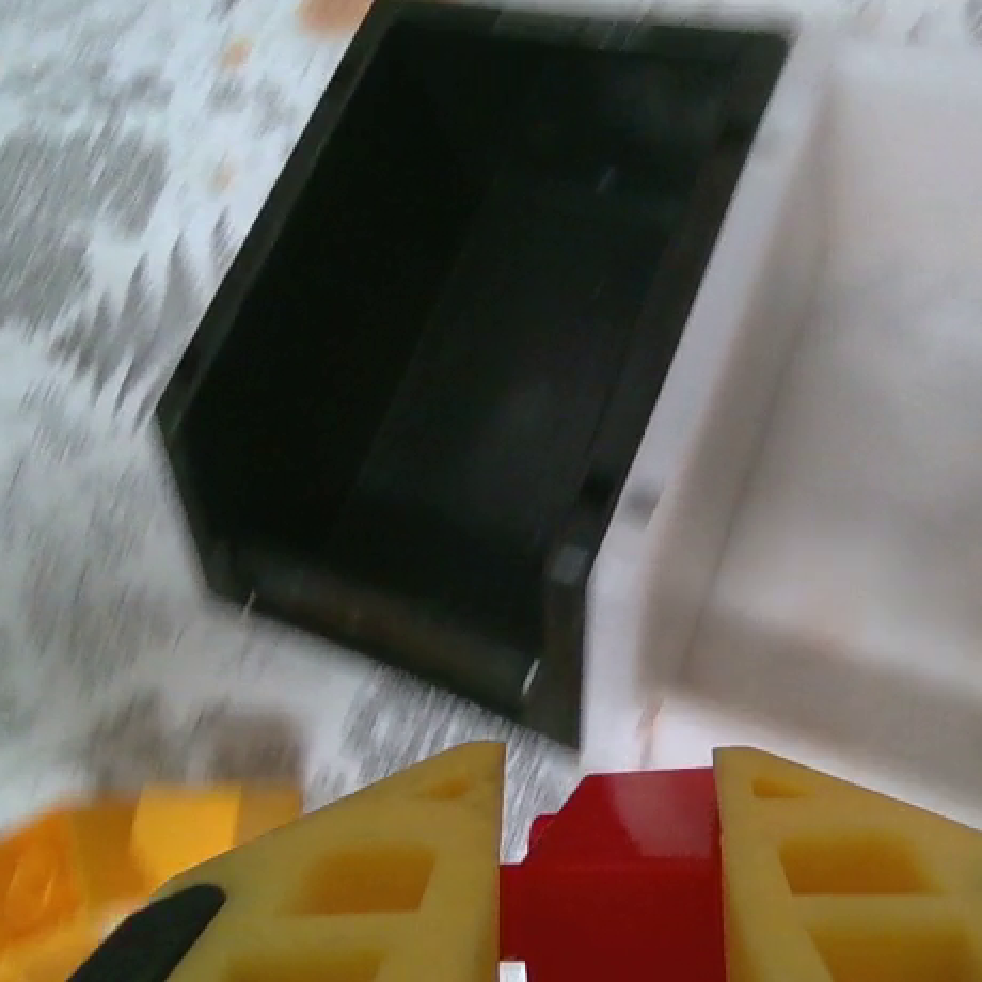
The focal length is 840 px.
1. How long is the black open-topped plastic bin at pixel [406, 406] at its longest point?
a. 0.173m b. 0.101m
a.
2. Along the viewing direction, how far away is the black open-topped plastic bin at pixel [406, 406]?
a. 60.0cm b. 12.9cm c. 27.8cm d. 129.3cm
c.
